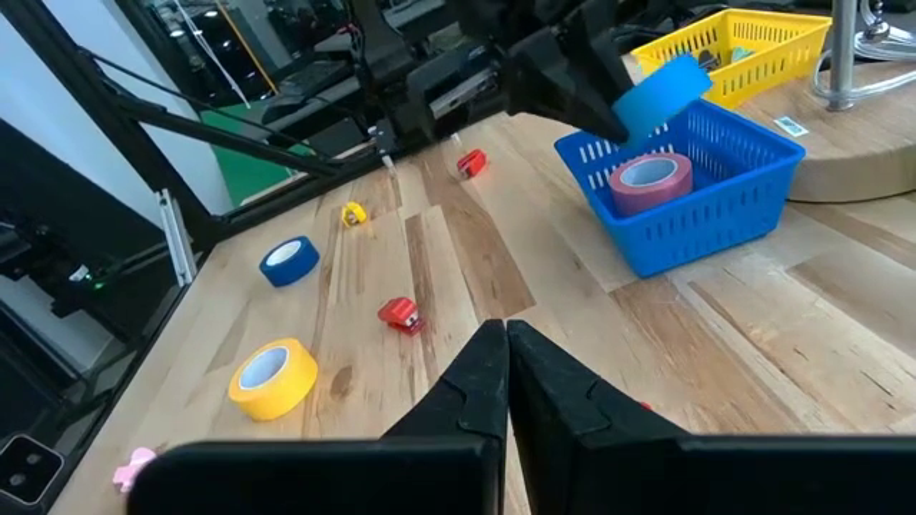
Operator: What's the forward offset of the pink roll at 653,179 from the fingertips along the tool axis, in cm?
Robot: Approx. 23.2 centimetres.
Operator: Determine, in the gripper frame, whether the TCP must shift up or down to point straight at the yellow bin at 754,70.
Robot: It's up in the gripper's frame.
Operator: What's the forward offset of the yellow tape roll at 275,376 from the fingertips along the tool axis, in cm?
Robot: Approx. 18.3 centimetres.
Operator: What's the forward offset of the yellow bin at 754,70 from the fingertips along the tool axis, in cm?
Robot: Approx. 32.2 centimetres.
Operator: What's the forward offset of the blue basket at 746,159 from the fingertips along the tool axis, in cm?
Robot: Approx. 20.5 centimetres.
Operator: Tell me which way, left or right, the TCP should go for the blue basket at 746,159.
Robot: I'd say right.
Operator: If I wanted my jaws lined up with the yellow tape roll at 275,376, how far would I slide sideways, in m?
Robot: Something like 0.147 metres left.
